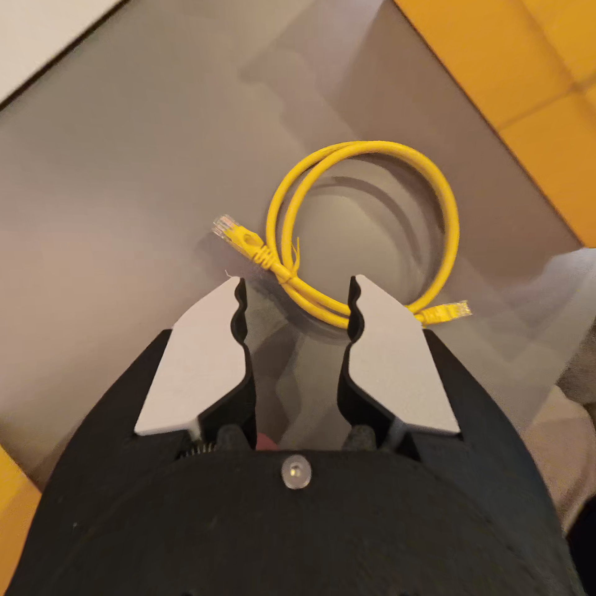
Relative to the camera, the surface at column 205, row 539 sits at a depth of 4.1cm.
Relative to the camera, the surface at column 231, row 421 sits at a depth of 7.1cm.
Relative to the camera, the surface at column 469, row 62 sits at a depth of 17.6cm.
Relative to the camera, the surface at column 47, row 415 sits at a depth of 13.5cm.
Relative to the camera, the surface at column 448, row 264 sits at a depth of 17.7cm.
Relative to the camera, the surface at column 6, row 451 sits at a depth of 12.8cm.
